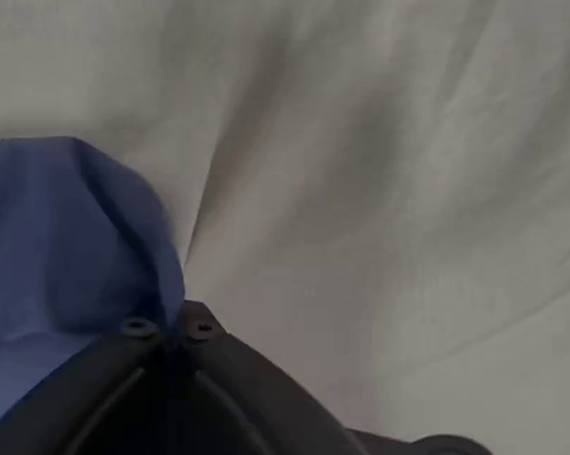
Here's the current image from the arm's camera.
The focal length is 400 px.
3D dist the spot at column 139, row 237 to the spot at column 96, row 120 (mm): 43
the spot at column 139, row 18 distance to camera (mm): 124
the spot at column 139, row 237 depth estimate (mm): 108
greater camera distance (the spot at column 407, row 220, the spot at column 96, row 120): spot at column 407, row 220
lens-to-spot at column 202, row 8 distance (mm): 130
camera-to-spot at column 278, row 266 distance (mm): 124
